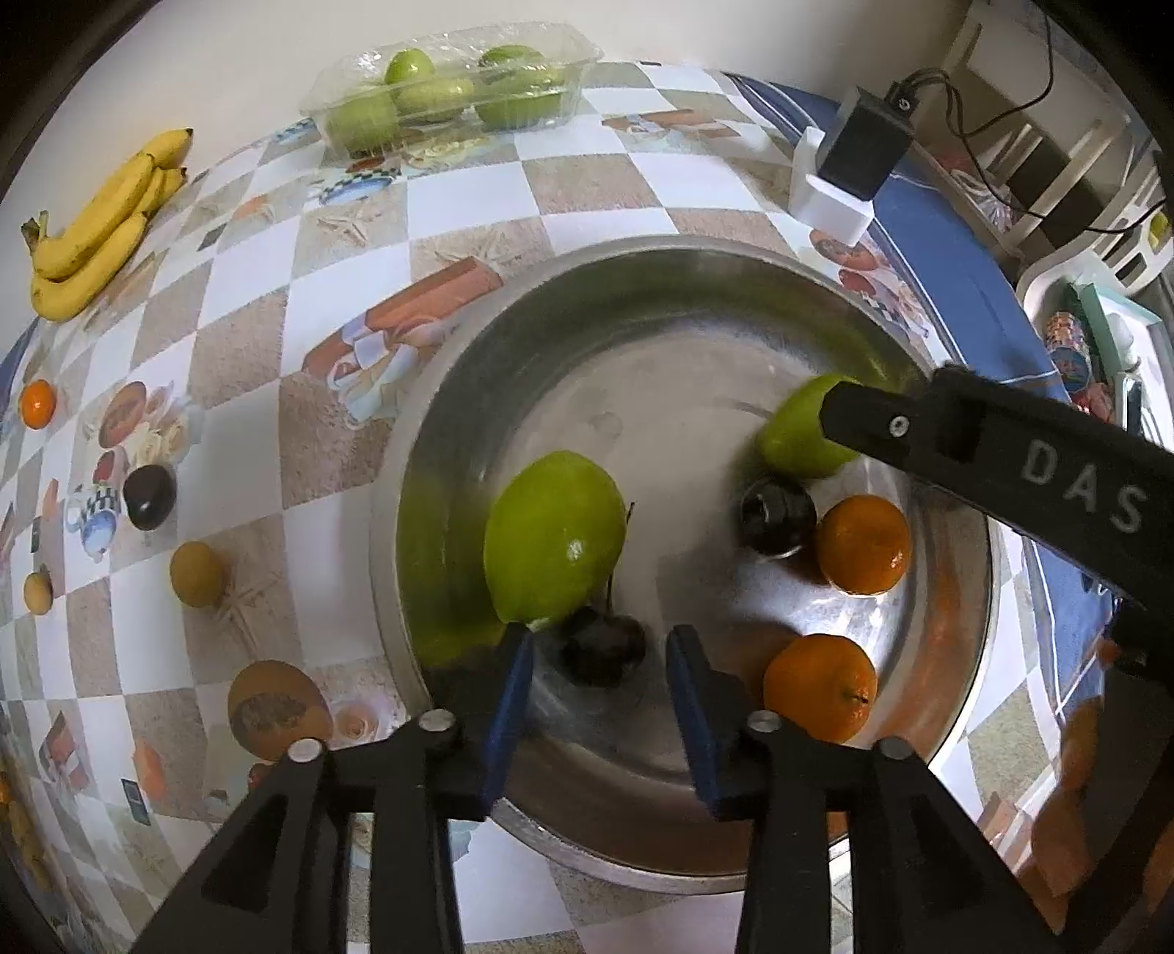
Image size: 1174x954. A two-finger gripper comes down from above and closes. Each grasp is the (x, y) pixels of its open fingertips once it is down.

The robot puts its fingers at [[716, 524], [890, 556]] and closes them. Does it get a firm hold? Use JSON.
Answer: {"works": true}

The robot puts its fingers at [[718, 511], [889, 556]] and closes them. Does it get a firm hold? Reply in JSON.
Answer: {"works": true}

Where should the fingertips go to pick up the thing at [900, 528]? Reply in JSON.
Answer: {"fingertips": [[710, 522], [889, 594]]}

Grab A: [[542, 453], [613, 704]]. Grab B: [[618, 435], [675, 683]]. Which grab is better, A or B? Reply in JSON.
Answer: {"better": "A", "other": "slips"}

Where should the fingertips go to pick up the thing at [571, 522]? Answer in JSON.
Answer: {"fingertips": [[512, 688], [602, 436]]}

